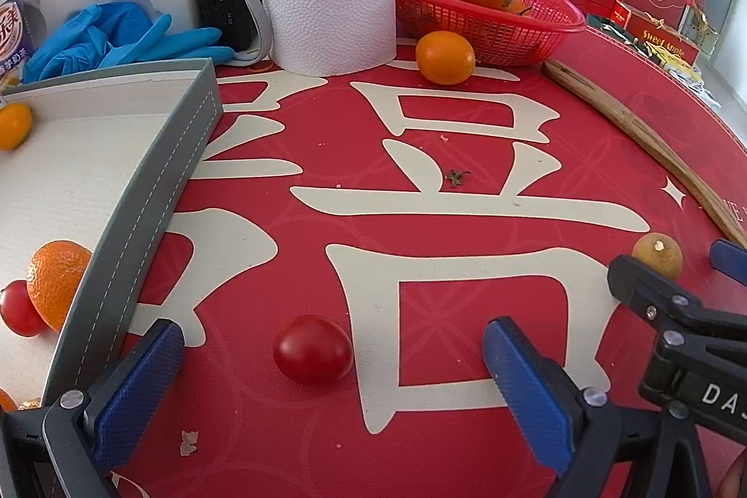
Suppose a gust pushed the mandarin at pixel [59, 264] rightward in the camera's view. Would that bring it nearer to the cherry tomato at pixel [313, 352] side to side? -> yes
If this photo were rotated 90 degrees clockwise, would the mandarin at pixel [59, 264] end up above or below the cherry tomato at pixel [313, 352]? -> above
If you cropped rows off the top of the photo one at a time, which of the mandarin at pixel [59, 264] or the cherry tomato at pixel [313, 352] would disappear first? -> the mandarin
